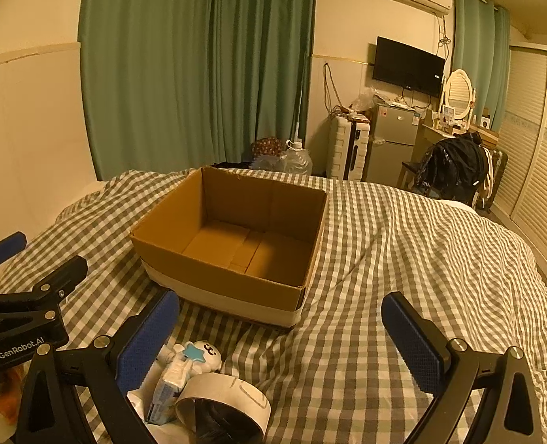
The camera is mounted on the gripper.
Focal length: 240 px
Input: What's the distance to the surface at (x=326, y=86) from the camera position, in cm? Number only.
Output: 192.6
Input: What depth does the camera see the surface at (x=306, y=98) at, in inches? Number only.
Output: 79.5
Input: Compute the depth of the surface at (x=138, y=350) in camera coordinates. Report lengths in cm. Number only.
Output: 6.6
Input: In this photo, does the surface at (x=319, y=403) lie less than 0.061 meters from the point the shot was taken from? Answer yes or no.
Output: no
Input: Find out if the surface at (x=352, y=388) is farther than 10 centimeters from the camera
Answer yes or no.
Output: yes
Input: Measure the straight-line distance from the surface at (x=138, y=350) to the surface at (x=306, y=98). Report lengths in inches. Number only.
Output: 90.8
